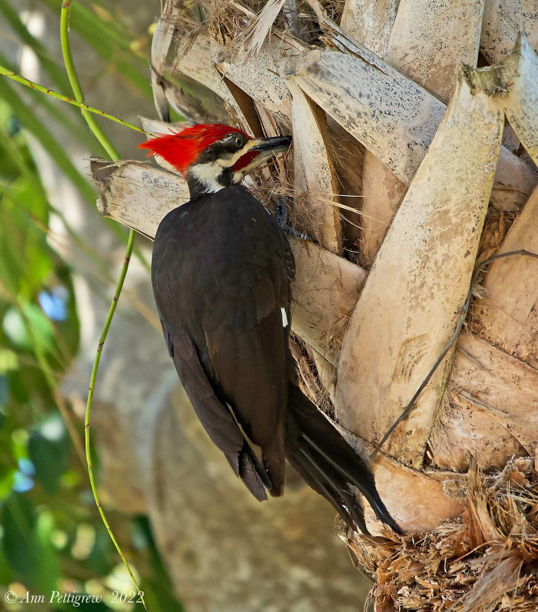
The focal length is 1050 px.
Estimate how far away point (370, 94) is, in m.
0.85
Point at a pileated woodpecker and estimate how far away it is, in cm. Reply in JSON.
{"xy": [243, 323], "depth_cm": 99.9}
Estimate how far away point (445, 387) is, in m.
0.85
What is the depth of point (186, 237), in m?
1.02
